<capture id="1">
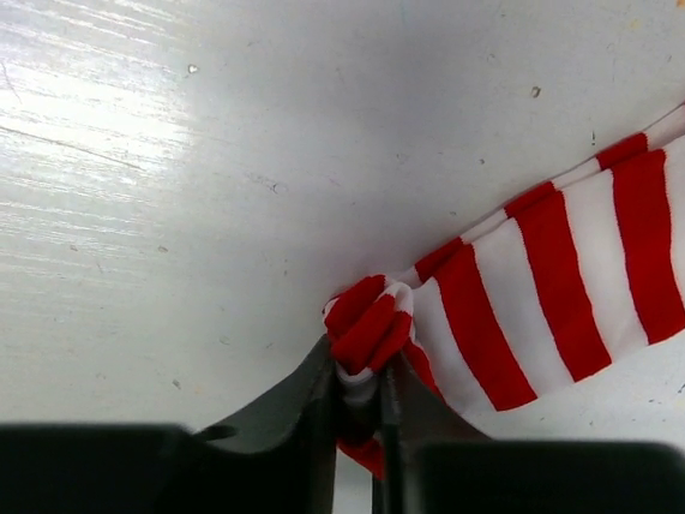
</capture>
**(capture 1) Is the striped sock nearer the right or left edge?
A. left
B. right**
B

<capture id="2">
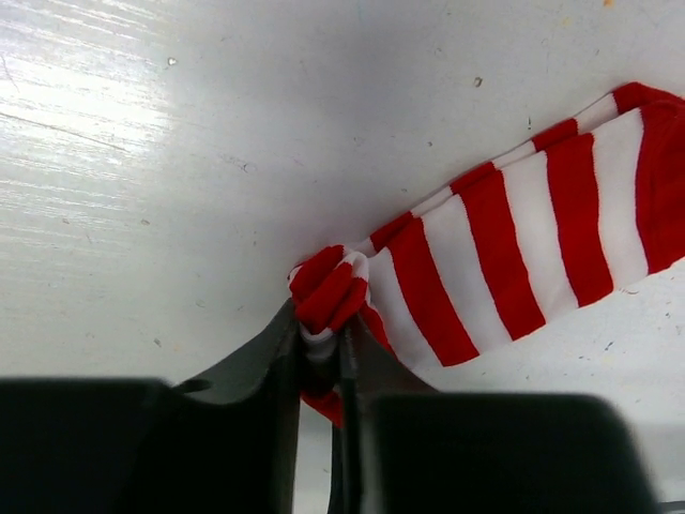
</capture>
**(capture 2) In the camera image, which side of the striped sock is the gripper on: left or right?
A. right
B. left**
B

